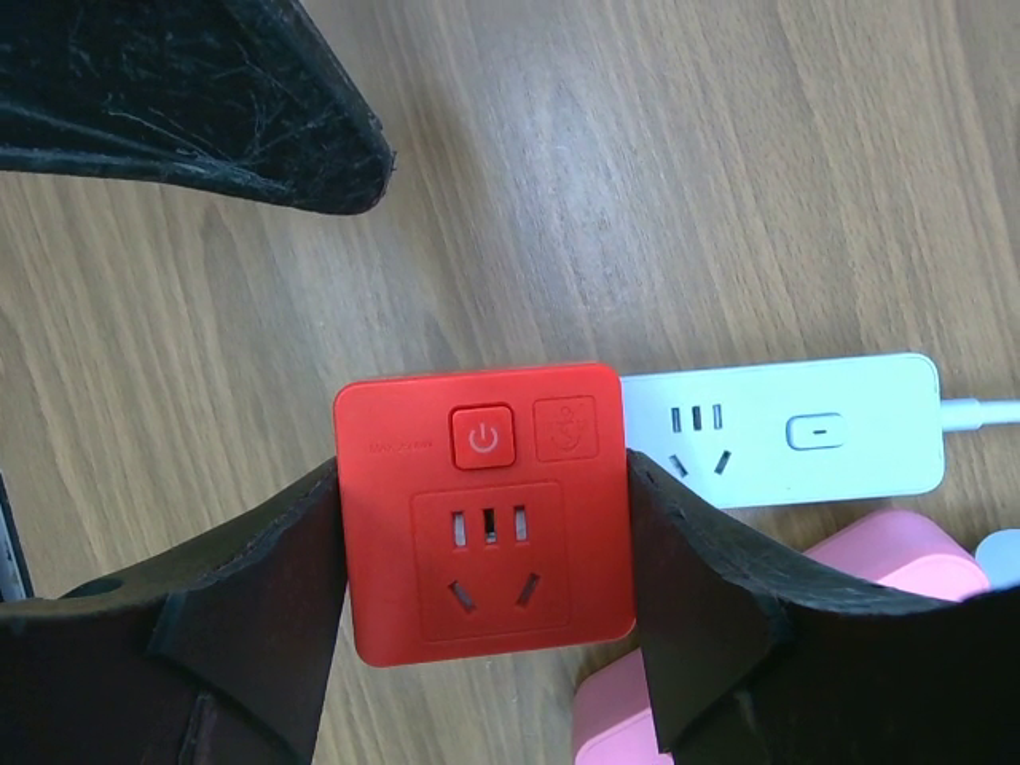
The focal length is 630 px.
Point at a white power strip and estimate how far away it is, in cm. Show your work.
Pixel: (840, 429)
Endpoints: (798, 362), (810, 501)
Size in pixels = √((810 - 798)² + (501 - 362)²) = 140 px
True size ≈ 4.3 cm
Distance from the camera = focal length × true size / size in pixels = 630 × 4.3 / 140 = 19.4 cm
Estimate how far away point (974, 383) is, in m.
0.214
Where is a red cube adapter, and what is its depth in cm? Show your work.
Pixel: (486, 517)
Endpoints: (345, 526), (626, 502)
Size in pixels = √((626 - 345)² + (526 - 502)²) = 282 px
True size ≈ 5.7 cm
Distance from the camera = focal length × true size / size in pixels = 630 × 5.7 / 282 = 12.7 cm
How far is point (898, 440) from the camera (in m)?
0.190
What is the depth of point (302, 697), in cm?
10.6
